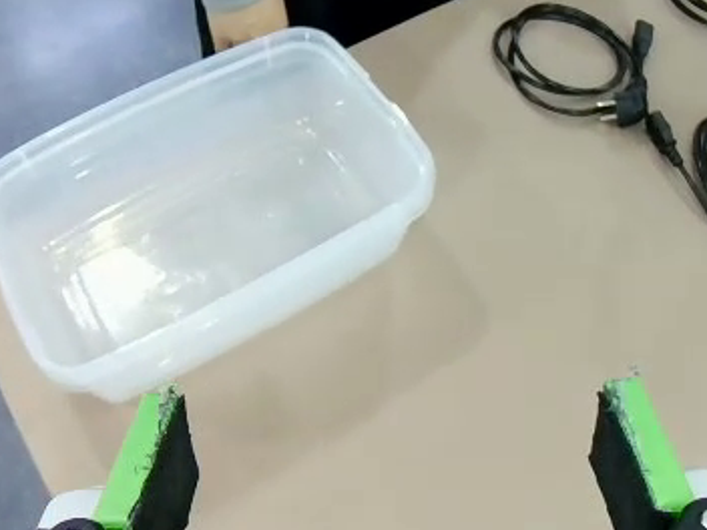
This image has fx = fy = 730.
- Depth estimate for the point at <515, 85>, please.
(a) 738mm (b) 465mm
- a
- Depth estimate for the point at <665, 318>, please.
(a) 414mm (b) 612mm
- b
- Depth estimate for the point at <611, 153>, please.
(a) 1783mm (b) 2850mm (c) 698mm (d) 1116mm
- c
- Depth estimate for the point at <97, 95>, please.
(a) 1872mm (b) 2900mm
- a
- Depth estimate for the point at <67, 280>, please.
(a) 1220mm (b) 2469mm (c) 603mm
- c
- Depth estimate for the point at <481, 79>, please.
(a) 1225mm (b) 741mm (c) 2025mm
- b
